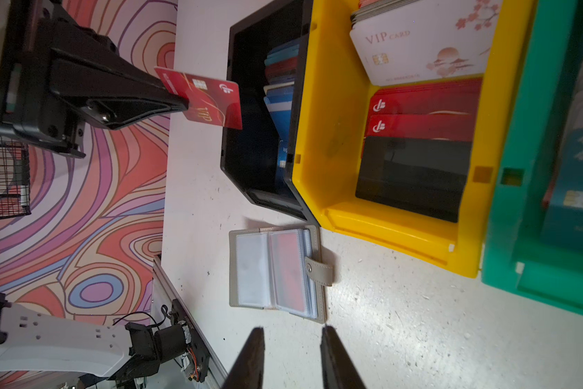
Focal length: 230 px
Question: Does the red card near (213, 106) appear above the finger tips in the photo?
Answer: Yep

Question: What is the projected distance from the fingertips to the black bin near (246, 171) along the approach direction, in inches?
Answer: Approximately 8.4 inches

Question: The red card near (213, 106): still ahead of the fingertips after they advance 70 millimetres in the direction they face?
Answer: Yep

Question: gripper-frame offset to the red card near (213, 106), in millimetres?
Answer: 72 millimetres to the left, 69 millimetres up, 156 millimetres forward

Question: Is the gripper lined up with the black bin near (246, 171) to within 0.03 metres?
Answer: Nope

